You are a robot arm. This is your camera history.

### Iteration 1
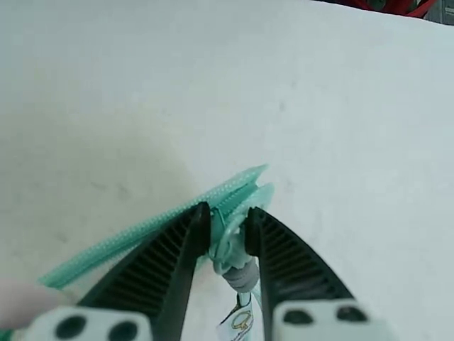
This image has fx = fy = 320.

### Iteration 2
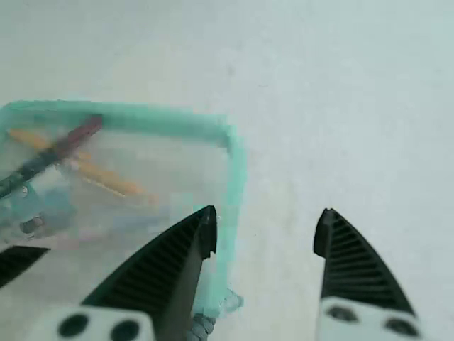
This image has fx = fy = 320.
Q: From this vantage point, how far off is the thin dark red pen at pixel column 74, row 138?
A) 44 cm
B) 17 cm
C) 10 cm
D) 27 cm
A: D) 27 cm
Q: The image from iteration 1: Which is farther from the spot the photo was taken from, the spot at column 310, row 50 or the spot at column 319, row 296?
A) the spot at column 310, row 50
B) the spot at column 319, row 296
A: A) the spot at column 310, row 50
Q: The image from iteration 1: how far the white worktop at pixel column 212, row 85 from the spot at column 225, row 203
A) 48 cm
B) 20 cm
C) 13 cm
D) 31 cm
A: B) 20 cm
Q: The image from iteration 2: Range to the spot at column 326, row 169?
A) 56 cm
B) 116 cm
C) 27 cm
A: C) 27 cm
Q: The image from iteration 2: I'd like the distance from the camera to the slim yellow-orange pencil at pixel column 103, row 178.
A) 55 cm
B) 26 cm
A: B) 26 cm
